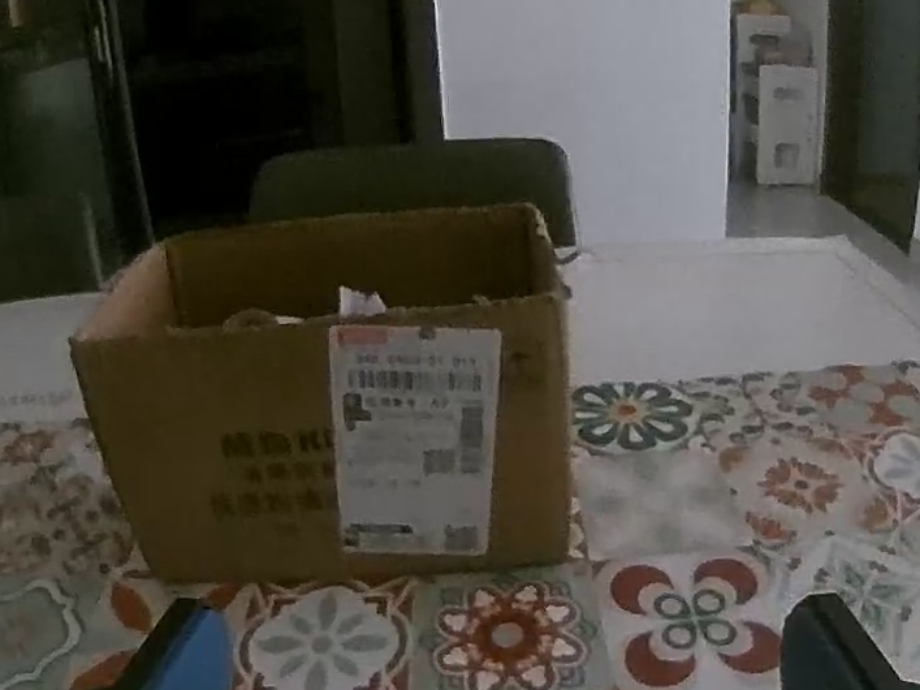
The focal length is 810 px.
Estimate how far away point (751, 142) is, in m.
3.572
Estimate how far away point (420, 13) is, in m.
1.457
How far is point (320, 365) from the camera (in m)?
0.347
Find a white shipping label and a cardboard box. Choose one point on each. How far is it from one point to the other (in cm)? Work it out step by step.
White shipping label: pixel (415, 395), depth: about 35.8 cm
Cardboard box: pixel (220, 423), depth: about 36.0 cm
Offset in the image plane: about 9.4 cm
Depth offset = 36.0 - 35.8 = 0.2 cm
Total distance = sqrt(offset in the image plane^2 + depth offset^2) = sqrt(9.4^2 + 0.2^2) = 9.4 cm
